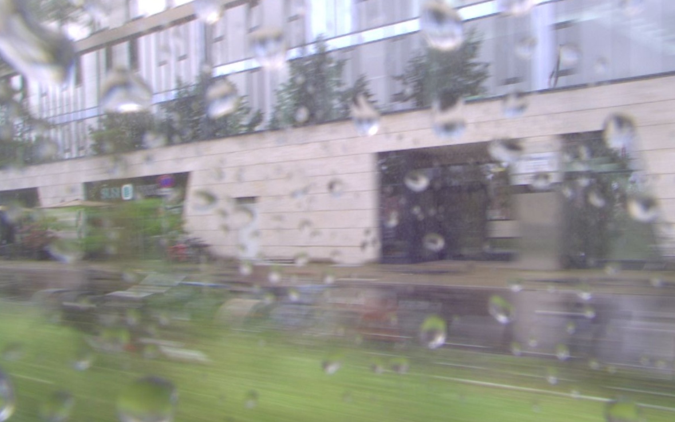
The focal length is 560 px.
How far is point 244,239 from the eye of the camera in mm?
23207

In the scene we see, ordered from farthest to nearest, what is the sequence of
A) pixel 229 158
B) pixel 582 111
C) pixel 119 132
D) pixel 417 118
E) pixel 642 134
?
pixel 229 158
pixel 417 118
pixel 582 111
pixel 642 134
pixel 119 132

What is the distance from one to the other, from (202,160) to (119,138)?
66.2ft

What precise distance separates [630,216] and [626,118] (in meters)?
3.09

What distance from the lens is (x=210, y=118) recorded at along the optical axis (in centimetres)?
2441

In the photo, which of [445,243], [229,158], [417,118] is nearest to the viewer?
[417,118]

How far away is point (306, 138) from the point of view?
20881mm

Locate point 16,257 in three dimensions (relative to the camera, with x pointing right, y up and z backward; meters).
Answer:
(-17.63, -2.54, -32.87)

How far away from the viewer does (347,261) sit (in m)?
19.6

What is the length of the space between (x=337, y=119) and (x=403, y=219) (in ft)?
15.1

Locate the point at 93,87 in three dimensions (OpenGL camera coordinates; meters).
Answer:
(-1.93, 0.94, -4.73)

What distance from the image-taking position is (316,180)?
20.6 metres

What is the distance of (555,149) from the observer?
1461 cm

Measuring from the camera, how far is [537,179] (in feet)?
48.7

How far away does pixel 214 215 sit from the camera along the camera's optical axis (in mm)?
23913

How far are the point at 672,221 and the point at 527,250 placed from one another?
12.0 ft

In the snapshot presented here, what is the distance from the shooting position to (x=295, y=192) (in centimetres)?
2121

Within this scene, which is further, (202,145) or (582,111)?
(202,145)

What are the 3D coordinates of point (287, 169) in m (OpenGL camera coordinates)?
(-1.82, 1.50, -21.42)

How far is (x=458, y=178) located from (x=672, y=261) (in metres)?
9.11

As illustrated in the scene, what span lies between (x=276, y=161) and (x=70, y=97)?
17.3m

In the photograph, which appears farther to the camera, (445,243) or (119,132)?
(445,243)
